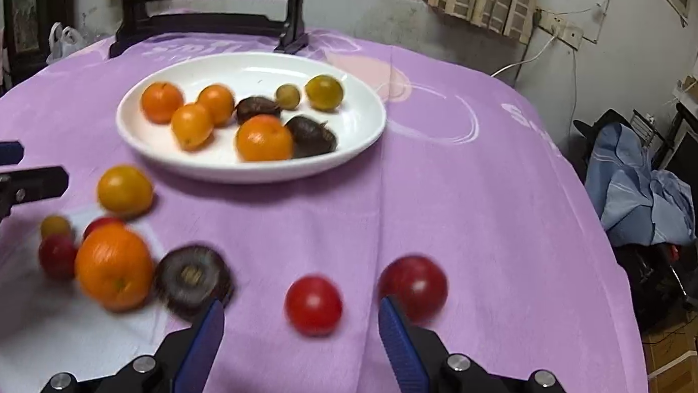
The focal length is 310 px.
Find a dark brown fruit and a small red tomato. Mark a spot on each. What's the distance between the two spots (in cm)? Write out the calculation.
Dark brown fruit: at (193, 275), depth ≈ 15.3 cm
Small red tomato: at (314, 307), depth ≈ 14.5 cm
Difference in the image plane ≈ 6.3 cm
Depth difference = 15.3 - 14.5 = 0.8 cm
Distance = √(difference in the image plane² + depth difference²) = √(6.3² + 0.8²) = 6.4 cm
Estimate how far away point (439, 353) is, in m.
0.08
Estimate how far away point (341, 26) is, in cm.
93.6
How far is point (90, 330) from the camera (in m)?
0.14
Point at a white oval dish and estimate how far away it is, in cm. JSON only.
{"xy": [252, 72], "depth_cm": 35.9}
